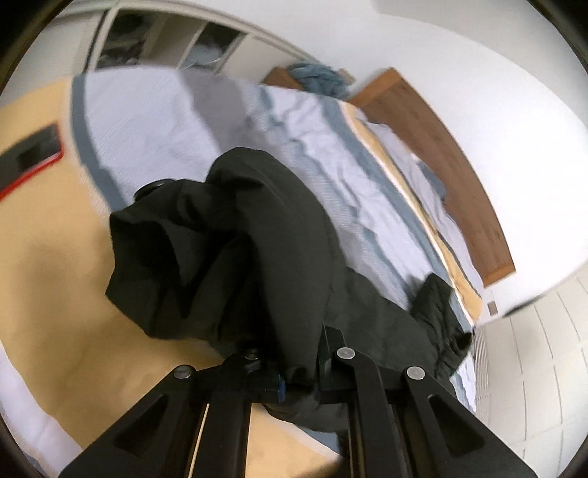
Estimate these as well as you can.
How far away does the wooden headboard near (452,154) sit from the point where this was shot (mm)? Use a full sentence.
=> The wooden headboard near (452,154) has a depth from the camera of 1203 mm.
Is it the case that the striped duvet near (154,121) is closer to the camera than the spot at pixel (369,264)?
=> yes
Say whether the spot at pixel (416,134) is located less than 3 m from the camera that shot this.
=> yes
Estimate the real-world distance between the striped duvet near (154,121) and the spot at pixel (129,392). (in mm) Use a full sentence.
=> The actual distance between the striped duvet near (154,121) and the spot at pixel (129,392) is close to 316 mm.
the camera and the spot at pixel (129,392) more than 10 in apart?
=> no
